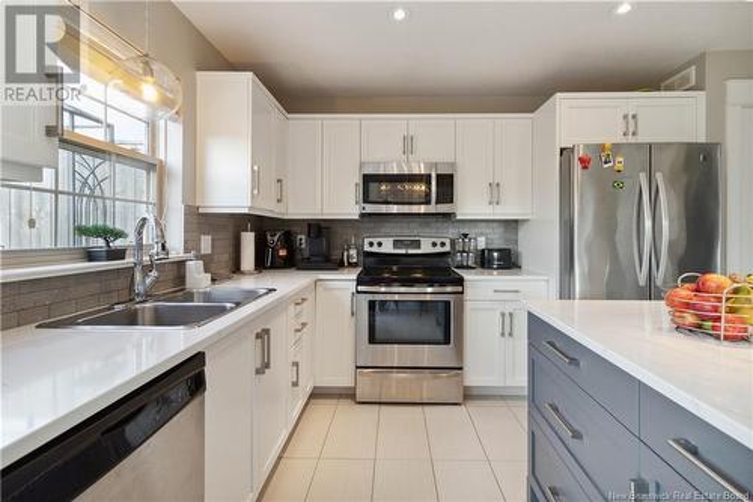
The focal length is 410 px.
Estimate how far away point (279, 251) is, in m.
3.389
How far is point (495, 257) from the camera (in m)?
3.362
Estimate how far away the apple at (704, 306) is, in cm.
108.6
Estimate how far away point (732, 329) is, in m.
1.053
